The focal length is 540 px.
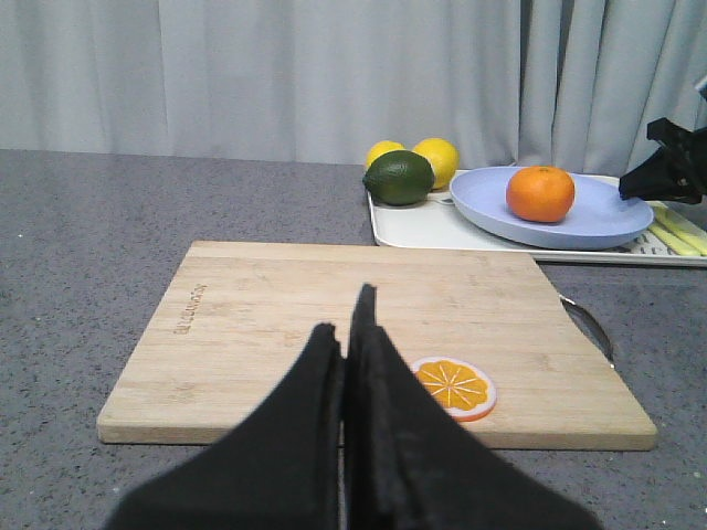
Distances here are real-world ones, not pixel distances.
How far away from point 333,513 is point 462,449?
19mm

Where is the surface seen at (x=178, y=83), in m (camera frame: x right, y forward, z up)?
(-0.249, 0.772, 0.223)

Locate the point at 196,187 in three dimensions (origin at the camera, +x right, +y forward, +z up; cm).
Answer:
(-20.7, 71.0, 7.0)

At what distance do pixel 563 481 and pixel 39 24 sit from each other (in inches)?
31.93

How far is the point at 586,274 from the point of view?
0.55m

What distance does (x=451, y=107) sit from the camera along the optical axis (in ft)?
2.67

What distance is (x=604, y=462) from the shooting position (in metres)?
0.32

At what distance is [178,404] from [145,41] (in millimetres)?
588

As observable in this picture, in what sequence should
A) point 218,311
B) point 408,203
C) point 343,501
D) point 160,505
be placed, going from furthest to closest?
point 408,203
point 218,311
point 343,501
point 160,505

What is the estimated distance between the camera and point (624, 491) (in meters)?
0.30

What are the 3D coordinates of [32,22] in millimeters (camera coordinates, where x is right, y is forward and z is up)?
(-433, 733, 293)

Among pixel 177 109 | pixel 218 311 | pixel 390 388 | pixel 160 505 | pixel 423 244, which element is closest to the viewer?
pixel 160 505

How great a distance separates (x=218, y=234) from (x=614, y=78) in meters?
0.61

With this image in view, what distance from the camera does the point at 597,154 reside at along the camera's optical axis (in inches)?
33.26

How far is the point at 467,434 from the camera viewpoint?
0.08 metres

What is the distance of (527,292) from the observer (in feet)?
1.54

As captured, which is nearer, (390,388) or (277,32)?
(390,388)

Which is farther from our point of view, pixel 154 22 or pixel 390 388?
pixel 154 22

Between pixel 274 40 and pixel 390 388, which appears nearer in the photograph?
pixel 390 388

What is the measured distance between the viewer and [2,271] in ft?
1.60

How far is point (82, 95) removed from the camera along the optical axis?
0.78m

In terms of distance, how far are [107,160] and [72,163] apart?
46mm

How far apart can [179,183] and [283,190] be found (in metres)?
0.14
